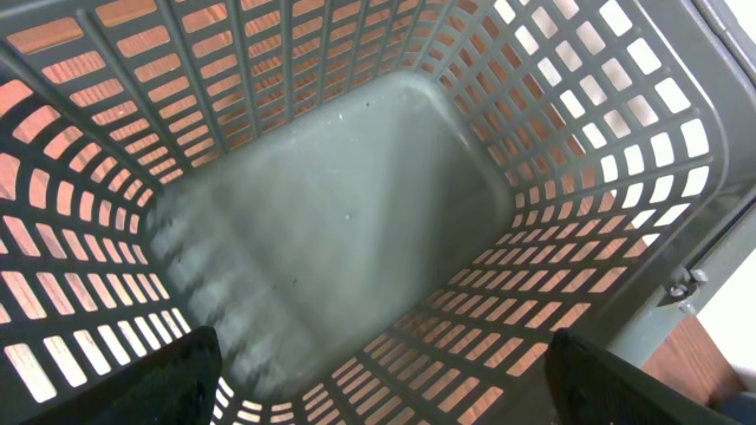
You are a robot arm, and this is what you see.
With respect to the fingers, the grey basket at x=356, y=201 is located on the left.
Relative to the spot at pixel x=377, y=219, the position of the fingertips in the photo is lower.
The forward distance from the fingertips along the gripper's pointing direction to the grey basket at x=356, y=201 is 27 cm.
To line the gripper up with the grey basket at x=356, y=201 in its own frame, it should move 2 cm left and 8 cm down.
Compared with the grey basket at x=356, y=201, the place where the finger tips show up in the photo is lower.
